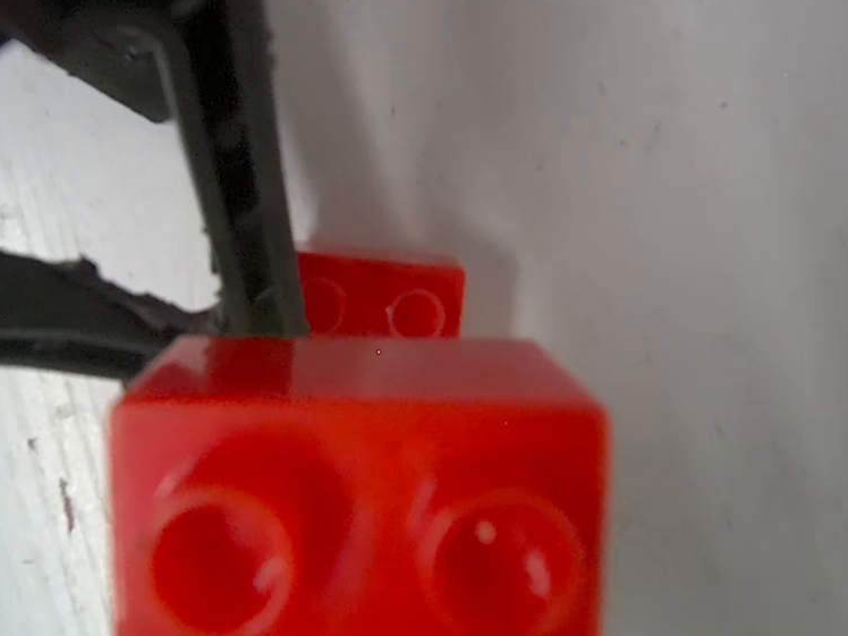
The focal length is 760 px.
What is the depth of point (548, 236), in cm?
14.7
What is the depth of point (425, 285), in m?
0.136
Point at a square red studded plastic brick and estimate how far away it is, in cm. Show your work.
Location: (361, 492)
Edge pixels: (118, 626), (599, 628)
Span in pixels = √((599 - 118)² + (628 - 626)²) = 481 px
Actual span ≈ 3.6 cm
Distance = focal length · actual span / span in pixels = 760 · 3.6 / 481 = 5.7 cm
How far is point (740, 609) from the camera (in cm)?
14.5
